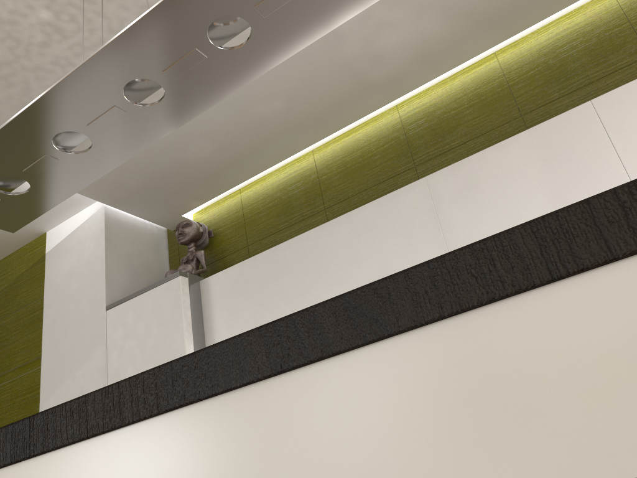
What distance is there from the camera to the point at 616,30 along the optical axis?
2312mm

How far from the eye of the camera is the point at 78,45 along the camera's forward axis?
2087 millimetres

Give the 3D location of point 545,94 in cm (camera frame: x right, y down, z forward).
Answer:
(99, -63, 240)

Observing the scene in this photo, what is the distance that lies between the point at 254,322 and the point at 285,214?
2.44ft

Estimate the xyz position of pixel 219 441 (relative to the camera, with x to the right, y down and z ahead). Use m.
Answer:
(-0.10, 0.20, 0.56)

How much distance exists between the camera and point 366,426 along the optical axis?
477 millimetres

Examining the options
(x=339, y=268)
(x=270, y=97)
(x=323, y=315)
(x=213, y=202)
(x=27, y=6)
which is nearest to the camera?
(x=323, y=315)

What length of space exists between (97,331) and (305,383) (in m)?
2.61

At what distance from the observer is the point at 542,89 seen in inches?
95.0

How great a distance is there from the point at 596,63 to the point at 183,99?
1.78 meters

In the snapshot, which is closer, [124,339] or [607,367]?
[607,367]

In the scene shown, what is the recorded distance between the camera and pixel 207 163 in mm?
2903

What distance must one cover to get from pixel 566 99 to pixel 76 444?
2.31 meters

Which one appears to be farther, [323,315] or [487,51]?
[487,51]

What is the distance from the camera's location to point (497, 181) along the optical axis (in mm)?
2050

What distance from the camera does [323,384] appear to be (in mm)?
511

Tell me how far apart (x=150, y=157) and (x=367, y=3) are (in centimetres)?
177

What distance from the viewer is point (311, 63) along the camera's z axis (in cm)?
239

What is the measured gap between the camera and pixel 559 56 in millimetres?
2415

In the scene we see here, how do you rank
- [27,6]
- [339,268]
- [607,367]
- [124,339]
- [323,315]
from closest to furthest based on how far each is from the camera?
[607,367] → [323,315] → [27,6] → [339,268] → [124,339]

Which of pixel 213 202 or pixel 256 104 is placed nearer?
pixel 256 104

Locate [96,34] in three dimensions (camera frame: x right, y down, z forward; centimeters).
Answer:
(-83, -76, 206)

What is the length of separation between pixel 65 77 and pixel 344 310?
1131mm
